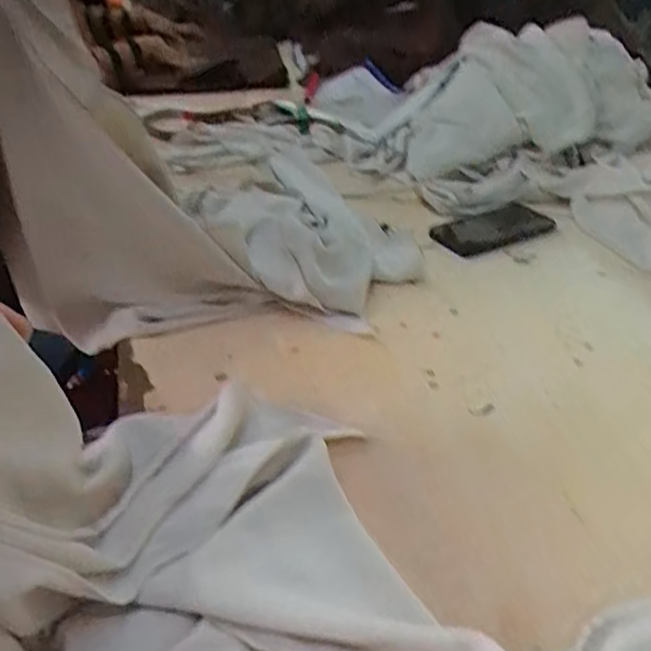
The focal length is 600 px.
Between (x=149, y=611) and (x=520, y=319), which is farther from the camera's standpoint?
(x=520, y=319)

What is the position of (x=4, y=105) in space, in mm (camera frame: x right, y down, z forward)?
(-233, -160, 437)

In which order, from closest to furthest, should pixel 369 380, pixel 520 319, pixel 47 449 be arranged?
pixel 47 449, pixel 369 380, pixel 520 319

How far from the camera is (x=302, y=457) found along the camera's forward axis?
1.398 feet

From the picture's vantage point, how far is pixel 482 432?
0.482 m

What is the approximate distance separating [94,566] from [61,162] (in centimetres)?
36.8

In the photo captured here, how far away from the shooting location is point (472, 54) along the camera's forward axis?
911 millimetres

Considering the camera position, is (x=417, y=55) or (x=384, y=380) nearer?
(x=384, y=380)

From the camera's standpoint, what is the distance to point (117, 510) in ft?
1.307

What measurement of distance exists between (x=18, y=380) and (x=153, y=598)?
152mm

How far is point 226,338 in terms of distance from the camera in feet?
1.905

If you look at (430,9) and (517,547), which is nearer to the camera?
(517,547)

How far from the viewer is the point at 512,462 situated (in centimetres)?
45.7

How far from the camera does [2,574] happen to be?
0.956 ft

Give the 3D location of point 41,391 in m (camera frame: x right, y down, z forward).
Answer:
(-0.153, 0.036, 0.324)

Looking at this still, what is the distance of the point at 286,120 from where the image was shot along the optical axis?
98.6 centimetres

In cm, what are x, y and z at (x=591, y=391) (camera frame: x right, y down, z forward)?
(23.4, 5.8, 52.9)

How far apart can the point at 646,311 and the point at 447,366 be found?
0.239 metres

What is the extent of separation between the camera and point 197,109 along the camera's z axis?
1.071m

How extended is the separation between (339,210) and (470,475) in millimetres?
329

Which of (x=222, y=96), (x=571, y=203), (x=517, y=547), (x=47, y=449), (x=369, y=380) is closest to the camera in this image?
(x=47, y=449)

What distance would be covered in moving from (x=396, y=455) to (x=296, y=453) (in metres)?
0.080

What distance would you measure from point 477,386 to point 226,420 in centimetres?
21.7
